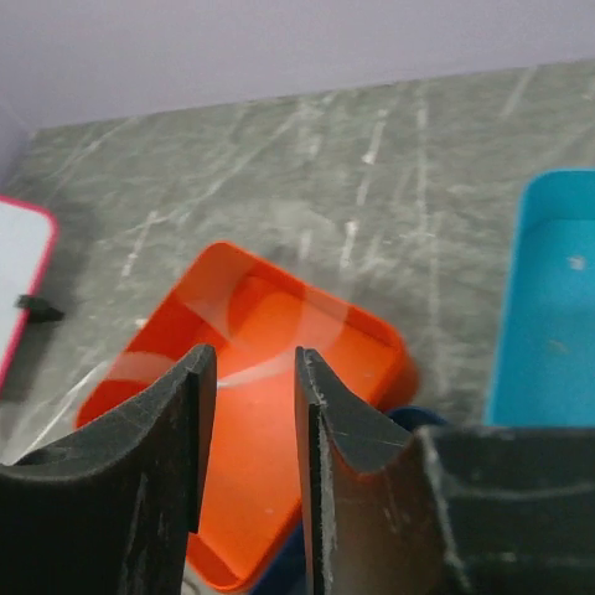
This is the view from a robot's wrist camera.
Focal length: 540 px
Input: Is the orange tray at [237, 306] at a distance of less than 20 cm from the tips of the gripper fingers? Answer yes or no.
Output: no
